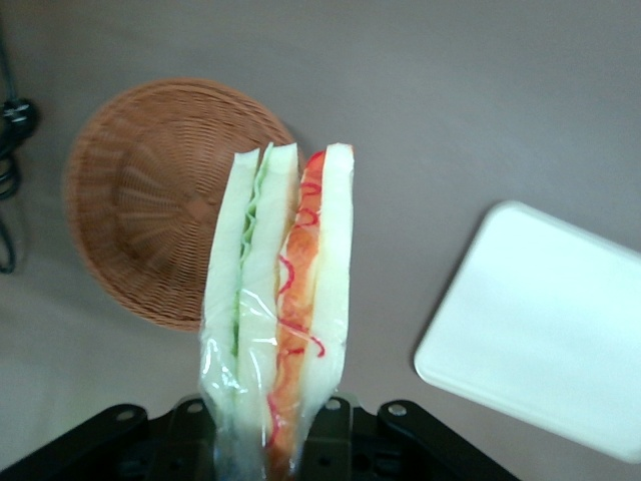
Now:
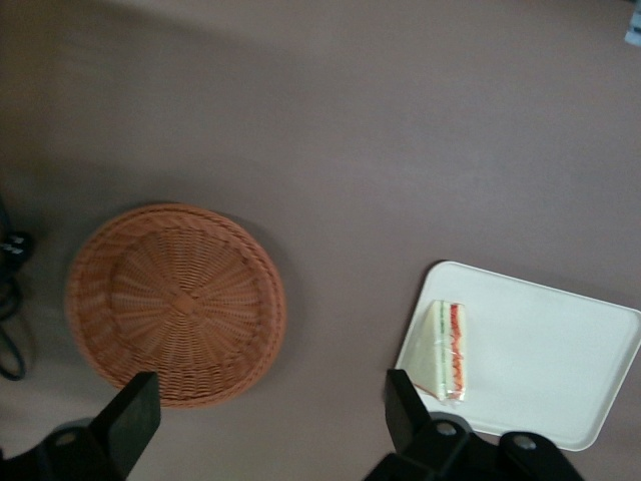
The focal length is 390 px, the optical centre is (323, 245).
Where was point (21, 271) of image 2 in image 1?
[23, 148]
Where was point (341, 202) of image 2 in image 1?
[396, 114]
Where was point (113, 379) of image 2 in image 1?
[107, 283]
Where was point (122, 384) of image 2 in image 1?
[116, 290]
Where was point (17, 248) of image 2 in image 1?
[20, 114]
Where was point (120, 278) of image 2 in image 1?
[130, 169]
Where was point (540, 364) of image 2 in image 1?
[603, 347]
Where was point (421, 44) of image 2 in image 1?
out of view
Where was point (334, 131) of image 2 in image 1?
[400, 24]
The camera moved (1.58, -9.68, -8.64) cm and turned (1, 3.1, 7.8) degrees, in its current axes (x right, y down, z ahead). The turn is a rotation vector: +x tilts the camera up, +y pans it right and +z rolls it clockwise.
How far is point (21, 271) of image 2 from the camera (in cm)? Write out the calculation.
Match in image 1: (23, 148)
Lens distortion: small
Corrected for the turn = (23, 148) rotated by (-1, -3.1, -7.8) degrees = (-22, 196)
Shift in y = 196 - 271 = -75 px
Pixels from centre = 196 - 245 = -49 px
Depth = (focal length * move down - pixels from centre * move ahead) / shift = (390 * (-9.68) - (-49) * (-8.64)) / (-75) = (-3775.2 - 423.36) / (-75) = -4198.56 / (-75) = 56.0 cm
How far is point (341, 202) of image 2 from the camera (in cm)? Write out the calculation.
Match in image 1: (396, 114)
Lens distortion: small
Corrected for the turn = (396, 114) rotated by (-1, -3.1, -7.8) degrees = (356, 115)
Shift in y = 115 - 202 = -87 px
Pixels from centre = 115 - 245 = -130 px
Depth = (focal length * move down - pixels from centre * move ahead) / shift = (390 * (-9.68) - (-130) * (-8.64)) / (-87) = (-3775.2 - 1123.2) / (-87) = -4898.4 / (-87) = 56.3 cm
